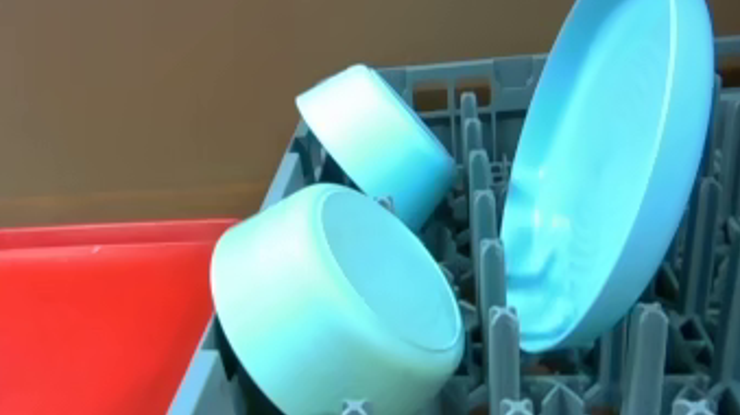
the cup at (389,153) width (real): 2.1 in
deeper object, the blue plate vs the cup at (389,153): The cup
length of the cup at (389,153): 4.1 in
